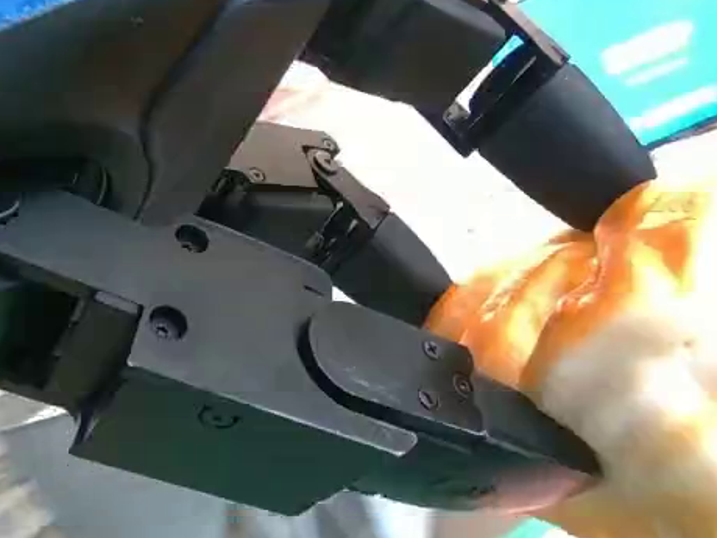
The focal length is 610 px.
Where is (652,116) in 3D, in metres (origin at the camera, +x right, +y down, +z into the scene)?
(0.508, -0.266, 1.082)

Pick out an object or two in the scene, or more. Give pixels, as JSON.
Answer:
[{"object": "roll", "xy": [661, 382]}]

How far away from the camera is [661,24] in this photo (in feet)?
3.50

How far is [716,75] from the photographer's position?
3.511 feet

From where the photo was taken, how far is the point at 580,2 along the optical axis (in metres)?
1.07

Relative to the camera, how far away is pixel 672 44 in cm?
107.0

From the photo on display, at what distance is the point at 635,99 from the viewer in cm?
108.1

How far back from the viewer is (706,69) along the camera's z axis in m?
1.07

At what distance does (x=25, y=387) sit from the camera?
0.07 meters

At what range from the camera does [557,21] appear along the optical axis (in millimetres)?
1072
